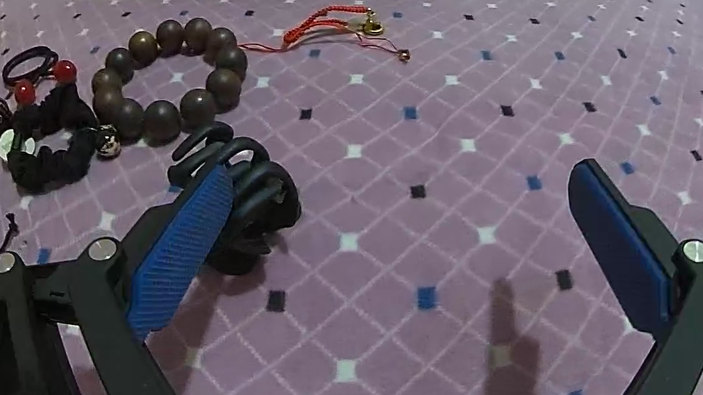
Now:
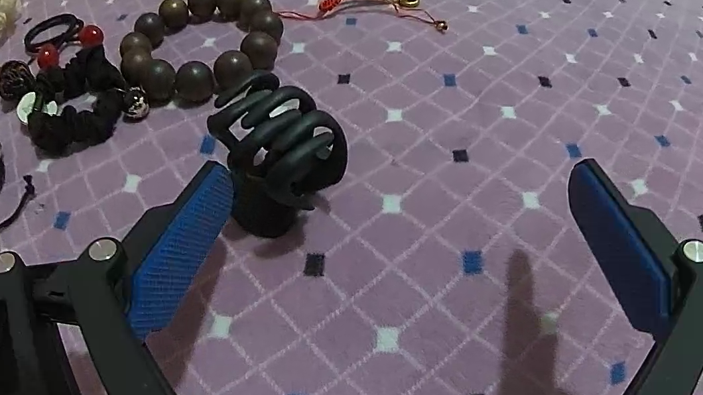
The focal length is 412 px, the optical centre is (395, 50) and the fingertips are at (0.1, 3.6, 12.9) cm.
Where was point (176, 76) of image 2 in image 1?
[144, 115]
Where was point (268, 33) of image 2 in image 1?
[232, 69]
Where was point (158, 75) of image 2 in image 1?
[127, 115]
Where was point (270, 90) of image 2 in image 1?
[223, 142]
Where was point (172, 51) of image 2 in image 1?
[142, 86]
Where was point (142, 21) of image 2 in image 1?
[112, 56]
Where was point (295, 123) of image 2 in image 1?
[248, 172]
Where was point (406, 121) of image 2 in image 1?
[366, 157]
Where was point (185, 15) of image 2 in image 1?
[154, 49]
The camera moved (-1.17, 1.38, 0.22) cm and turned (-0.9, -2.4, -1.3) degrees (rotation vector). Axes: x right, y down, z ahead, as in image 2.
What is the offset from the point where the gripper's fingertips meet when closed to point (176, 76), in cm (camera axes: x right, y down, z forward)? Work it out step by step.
Same point in image 1: (144, 115)
Lens distortion: too large to triangulate
Estimated depth ≈ 17.3 cm
Right of the camera ≈ -10.3 cm
Down from the camera ≈ 1.2 cm
Offset = (right, down, depth) - fingertips = (-10.3, 1.2, 17.3) - (0.1, 3.6, 12.9) = (-10.4, -2.4, 4.4) cm
If I closed now, would that point be between the fingertips? no
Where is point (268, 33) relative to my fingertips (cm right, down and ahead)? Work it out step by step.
Same point in image 1: (232, 69)
Lens distortion: small
With the camera's turn undone = (232, 69) rotated by (0.9, 2.4, 1.3) degrees = (251, 59)
Shift in y = 59 - 33 = 26 px
Pixels from centre = 59 - 50 = 9 px
Depth = (focal length × move down - pixels from centre × move ahead) / shift = (412 × 1.38 - 9 × 0.22) / 26 = (568.56 - 1.98) / 26 = 566.58 / 26 = 21.8 cm
Right of the camera ≈ -7.0 cm
Down from the camera ≈ -0.9 cm
Offset = (right, down, depth) - fingertips = (-7.0, -0.9, 21.8) - (0.1, 3.6, 12.9) = (-7.1, -4.5, 8.9) cm
If I closed now, would that point be between the fingertips? no
